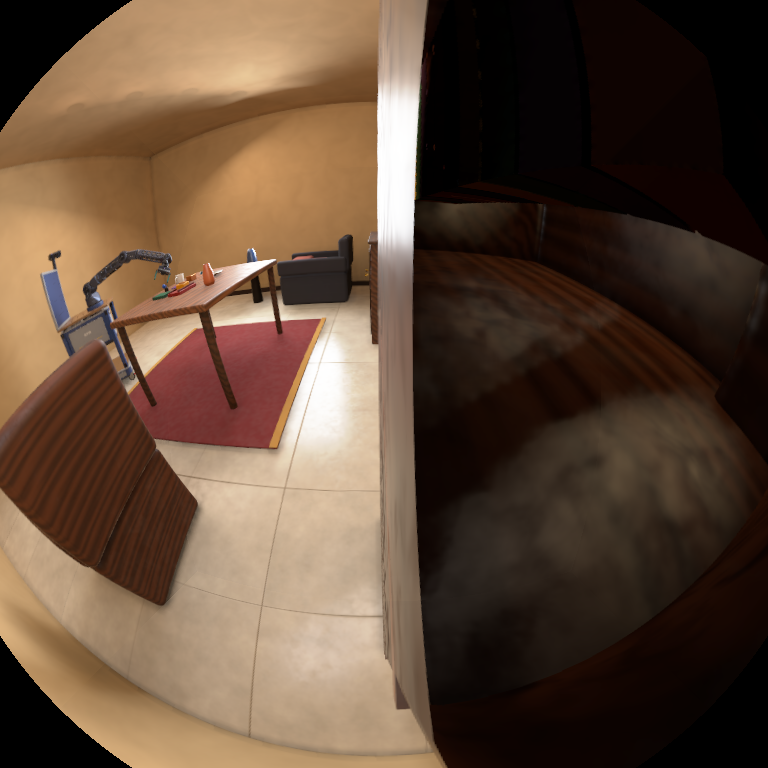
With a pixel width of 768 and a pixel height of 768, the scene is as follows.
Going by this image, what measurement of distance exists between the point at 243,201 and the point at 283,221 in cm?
78.5

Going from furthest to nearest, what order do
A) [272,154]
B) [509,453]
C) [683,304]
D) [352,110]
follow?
[272,154] → [352,110] → [683,304] → [509,453]

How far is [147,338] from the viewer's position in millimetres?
2877

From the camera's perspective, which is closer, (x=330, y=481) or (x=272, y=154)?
(x=330, y=481)

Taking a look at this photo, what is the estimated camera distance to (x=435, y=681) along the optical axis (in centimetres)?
3.5

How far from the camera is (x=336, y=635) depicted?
69.7 centimetres

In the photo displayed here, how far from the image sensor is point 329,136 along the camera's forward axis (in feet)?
9.136

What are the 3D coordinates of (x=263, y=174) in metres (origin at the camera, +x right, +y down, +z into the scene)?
(-1.804, -3.137, 3.035)

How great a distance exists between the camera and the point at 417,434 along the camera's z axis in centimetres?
10.2

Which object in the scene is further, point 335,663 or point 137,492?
point 137,492

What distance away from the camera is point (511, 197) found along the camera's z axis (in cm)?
18.2

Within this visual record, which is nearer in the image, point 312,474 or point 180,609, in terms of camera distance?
point 180,609

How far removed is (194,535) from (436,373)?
143.6 cm

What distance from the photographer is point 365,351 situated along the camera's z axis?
238.1 centimetres

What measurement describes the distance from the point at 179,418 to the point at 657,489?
7.228ft

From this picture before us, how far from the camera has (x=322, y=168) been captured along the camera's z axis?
3.082m

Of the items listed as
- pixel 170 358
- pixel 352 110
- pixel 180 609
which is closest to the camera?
pixel 180 609

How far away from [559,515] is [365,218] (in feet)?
14.134

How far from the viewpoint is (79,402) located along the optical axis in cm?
46.1

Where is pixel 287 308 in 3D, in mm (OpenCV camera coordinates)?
(-1258, -984, 3371)

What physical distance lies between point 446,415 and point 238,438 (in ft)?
5.484

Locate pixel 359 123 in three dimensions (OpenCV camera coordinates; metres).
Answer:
(-0.348, -3.698, 2.684)

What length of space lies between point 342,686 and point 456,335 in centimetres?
113.3
